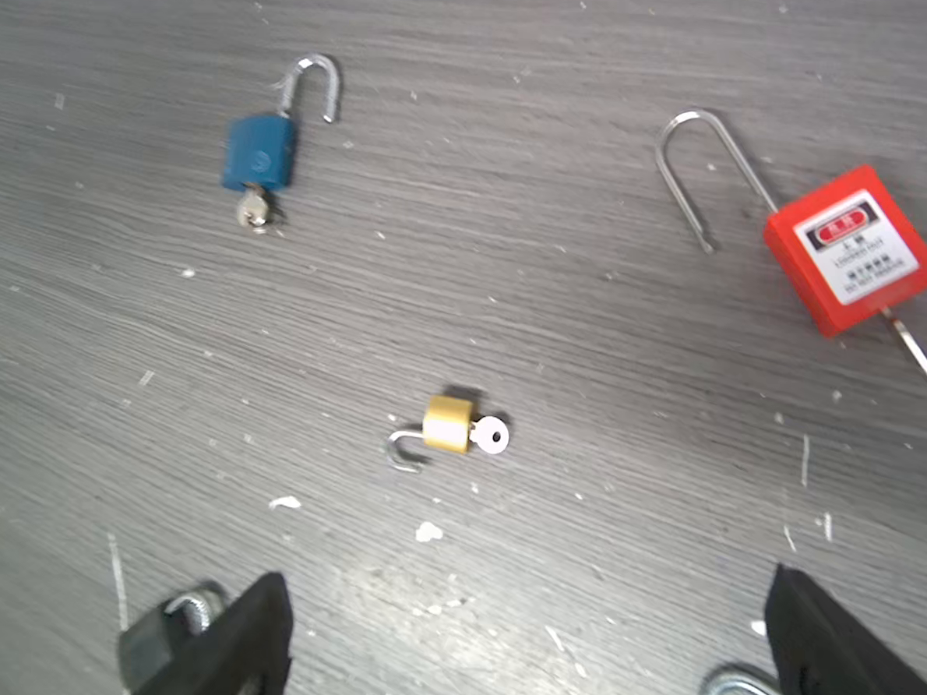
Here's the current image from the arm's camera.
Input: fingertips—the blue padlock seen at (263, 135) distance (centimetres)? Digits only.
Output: 26.6
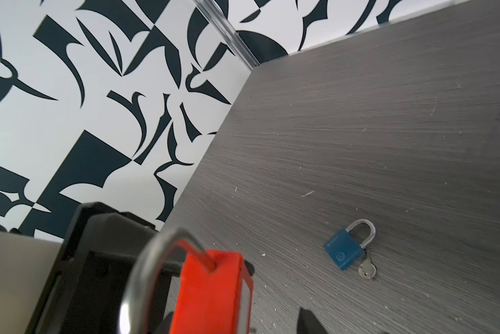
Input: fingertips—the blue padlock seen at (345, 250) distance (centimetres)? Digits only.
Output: 23.0
